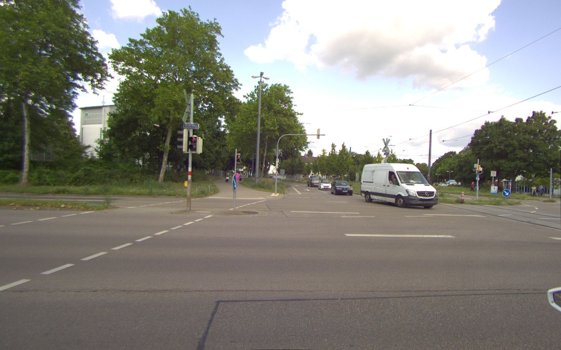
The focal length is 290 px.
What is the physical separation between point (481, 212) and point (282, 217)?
421 inches

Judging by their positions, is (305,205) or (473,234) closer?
(473,234)

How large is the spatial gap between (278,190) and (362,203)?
12754 mm

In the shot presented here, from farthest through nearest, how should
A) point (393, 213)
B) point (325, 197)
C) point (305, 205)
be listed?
point (325, 197), point (305, 205), point (393, 213)

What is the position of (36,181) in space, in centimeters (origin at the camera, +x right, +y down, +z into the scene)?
(-1924, 30, 2244)

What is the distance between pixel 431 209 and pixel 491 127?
41712mm

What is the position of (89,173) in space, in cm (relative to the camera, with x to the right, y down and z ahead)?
(-1641, -33, 2448)

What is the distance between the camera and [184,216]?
9.29 meters

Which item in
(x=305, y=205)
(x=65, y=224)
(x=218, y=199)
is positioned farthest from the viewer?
(x=218, y=199)

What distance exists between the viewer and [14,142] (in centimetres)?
2244

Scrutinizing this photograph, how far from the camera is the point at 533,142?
141 ft

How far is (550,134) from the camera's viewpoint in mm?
44279

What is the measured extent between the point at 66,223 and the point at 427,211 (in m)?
13.6

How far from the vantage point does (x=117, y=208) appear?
33.7 feet

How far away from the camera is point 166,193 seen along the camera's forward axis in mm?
18550

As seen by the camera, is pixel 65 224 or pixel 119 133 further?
pixel 119 133

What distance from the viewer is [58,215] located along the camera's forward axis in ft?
28.3

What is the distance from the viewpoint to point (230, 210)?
434 inches

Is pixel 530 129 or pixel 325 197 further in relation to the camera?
pixel 530 129

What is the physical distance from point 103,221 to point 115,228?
118cm

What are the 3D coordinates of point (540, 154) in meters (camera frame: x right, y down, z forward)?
(37.94, -3.18, 42.36)

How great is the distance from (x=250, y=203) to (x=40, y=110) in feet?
78.9

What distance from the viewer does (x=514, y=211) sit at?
1489 centimetres
